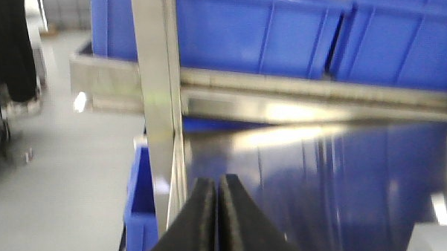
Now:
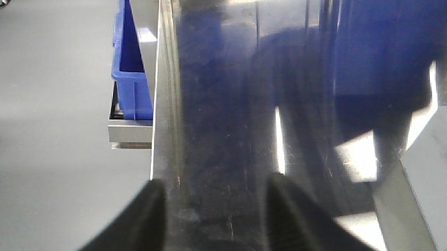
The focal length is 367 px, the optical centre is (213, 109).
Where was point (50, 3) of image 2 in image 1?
[70, 159]
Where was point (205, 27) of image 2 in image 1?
[214, 169]
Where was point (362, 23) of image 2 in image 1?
[351, 165]
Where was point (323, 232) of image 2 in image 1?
on the gripper
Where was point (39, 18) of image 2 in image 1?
[57, 174]
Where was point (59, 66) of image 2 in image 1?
[70, 219]
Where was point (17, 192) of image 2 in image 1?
out of view
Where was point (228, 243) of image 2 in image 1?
out of view
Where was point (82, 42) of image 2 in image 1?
[95, 195]
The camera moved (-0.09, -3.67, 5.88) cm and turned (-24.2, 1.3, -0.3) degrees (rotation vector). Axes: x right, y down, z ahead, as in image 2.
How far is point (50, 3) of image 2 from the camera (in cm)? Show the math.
Same point in image 1: (70, 159)
Lens distortion: small
Without the rotation = (70, 159) rotated by (24.2, -1.3, 0.3) degrees = (55, 0)
Disparity in x = 55 - 50 = 5 px, too small to triangulate
Estimated depth ≈ 181.2 cm
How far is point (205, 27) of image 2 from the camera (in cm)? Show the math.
Same point in image 1: (214, 169)
Lens distortion: small
Without the rotation = (214, 169) rotated by (24.2, -1.3, 0.3) degrees = (206, 11)
Disparity in y = 11 - 27 = -16 px
Pixels from centre = 11 - 109 = -98 px
Depth = (focal length × move down - pixels from centre × move ahead) / disparity = (367 × (-3.67) - (-98) × 5.88) / (-16) = (-1346.89 - (-576.24)) / (-16) = -770.65 / (-16) = 48.2 cm
